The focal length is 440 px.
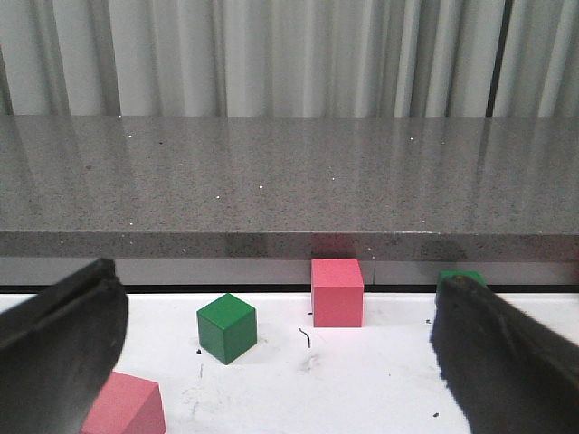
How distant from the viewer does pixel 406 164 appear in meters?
0.80

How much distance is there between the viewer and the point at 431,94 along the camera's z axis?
110.8 centimetres

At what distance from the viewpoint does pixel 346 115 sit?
1136 millimetres

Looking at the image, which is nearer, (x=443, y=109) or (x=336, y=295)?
(x=336, y=295)

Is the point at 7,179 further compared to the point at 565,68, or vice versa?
the point at 565,68

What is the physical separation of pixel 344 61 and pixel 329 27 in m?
0.09

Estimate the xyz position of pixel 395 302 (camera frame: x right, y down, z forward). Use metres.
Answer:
(0.138, 0.138, 0.583)

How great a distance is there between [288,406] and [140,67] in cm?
92.2

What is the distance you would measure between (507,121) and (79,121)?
3.383ft

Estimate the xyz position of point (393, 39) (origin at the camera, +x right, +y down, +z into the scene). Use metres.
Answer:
(0.248, -0.377, 1.068)

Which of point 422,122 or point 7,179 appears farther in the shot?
point 422,122

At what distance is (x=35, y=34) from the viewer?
1094 millimetres

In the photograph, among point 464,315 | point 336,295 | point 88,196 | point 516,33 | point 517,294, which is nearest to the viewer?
point 464,315

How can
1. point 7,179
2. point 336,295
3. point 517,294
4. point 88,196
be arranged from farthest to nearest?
point 7,179
point 88,196
point 517,294
point 336,295

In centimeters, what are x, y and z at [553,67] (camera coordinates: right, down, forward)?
(62.1, -30.6, 105.6)

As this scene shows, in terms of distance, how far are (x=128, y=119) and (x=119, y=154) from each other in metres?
0.28

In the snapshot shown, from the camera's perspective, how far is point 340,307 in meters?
0.53

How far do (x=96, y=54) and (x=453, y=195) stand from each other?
3.016ft

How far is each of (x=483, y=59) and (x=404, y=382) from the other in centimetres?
85.9

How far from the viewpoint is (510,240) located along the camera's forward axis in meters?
0.57

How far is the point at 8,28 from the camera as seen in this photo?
3.498 ft

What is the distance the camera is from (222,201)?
650mm

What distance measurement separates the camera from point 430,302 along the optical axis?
58.3 cm
